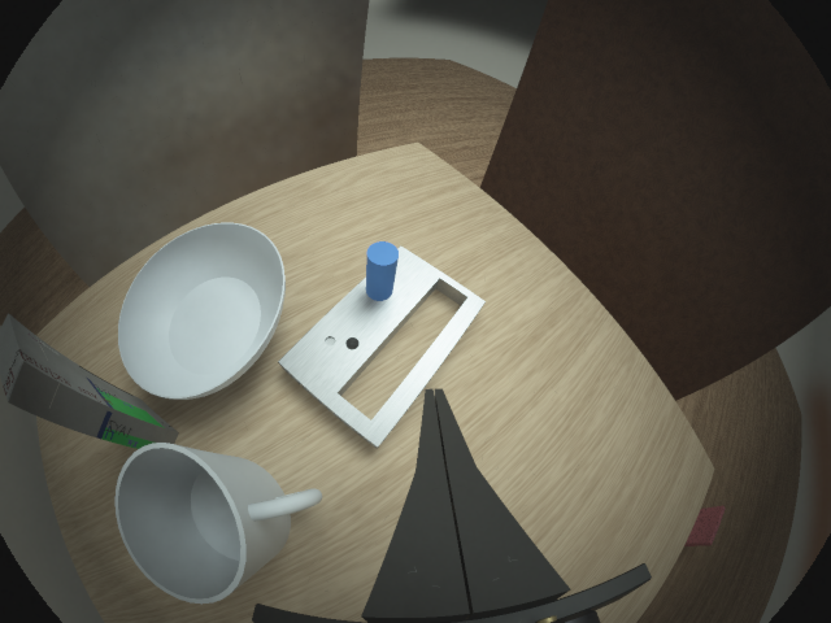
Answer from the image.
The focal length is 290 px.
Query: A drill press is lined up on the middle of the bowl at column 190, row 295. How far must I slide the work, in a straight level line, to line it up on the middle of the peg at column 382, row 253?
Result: about 16.6 cm
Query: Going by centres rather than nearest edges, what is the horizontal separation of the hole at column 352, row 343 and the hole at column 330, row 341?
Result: about 1.8 cm
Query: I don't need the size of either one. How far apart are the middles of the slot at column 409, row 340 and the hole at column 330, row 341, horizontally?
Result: about 6.5 cm
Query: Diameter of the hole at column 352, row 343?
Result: about 1.1 cm
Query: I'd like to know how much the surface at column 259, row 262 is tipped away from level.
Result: about 49 degrees
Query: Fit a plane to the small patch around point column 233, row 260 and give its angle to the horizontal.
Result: about 44 degrees
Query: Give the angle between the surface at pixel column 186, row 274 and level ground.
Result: about 43 degrees
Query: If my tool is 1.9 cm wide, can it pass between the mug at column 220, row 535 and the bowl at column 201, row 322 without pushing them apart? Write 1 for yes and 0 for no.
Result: 1
